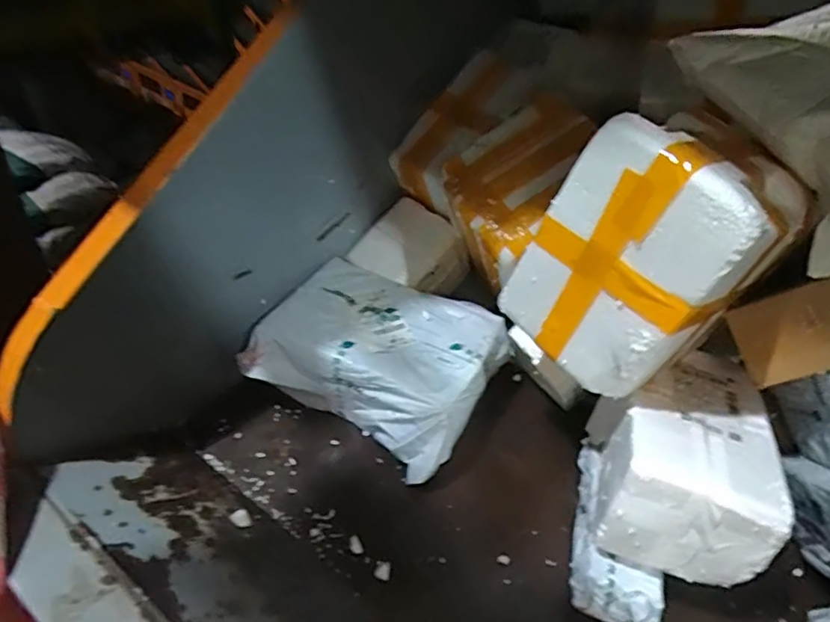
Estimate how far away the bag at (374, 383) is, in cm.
82.7
